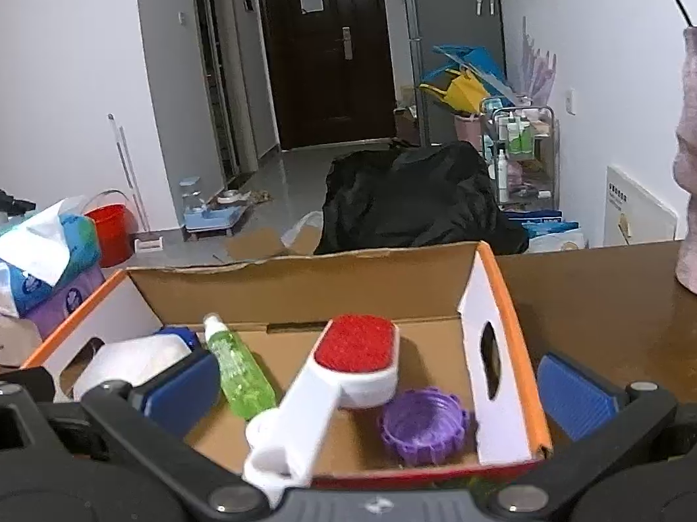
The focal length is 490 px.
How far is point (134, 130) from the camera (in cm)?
244.4
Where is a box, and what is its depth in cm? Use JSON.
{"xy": [501, 311], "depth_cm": 29.4}
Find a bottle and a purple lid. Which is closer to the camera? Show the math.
Bottle: at (241, 372), depth ≈ 31.5 cm
Purple lid: at (422, 423), depth ≈ 27.3 cm
Depths: 27.3 < 31.5
Closer to the camera: purple lid
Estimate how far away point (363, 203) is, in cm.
144.1
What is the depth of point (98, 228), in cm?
244.8
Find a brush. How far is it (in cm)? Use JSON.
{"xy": [340, 376], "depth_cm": 26.1}
